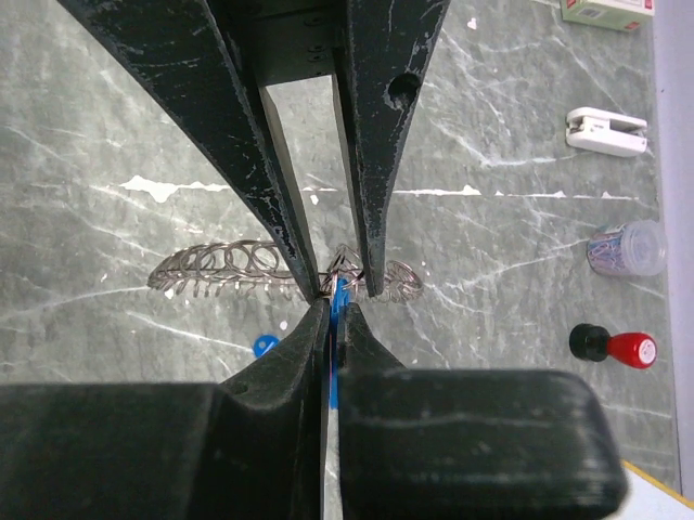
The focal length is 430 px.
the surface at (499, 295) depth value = 17.4 inches.
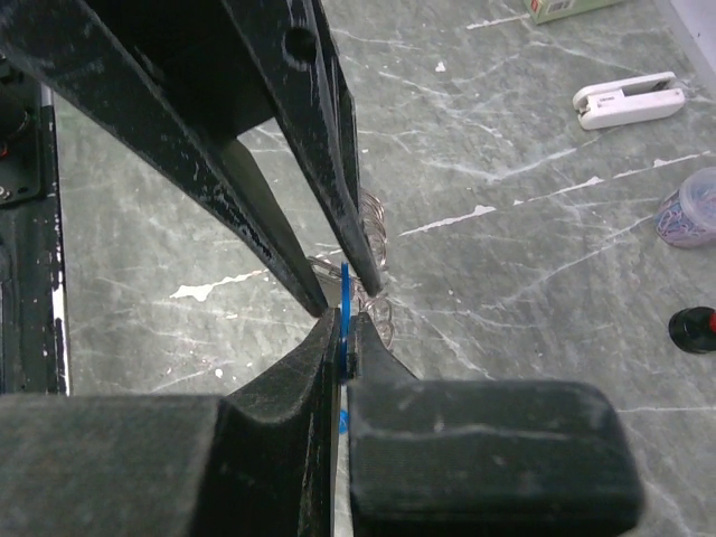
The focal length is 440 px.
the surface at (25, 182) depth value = 18.0 inches.
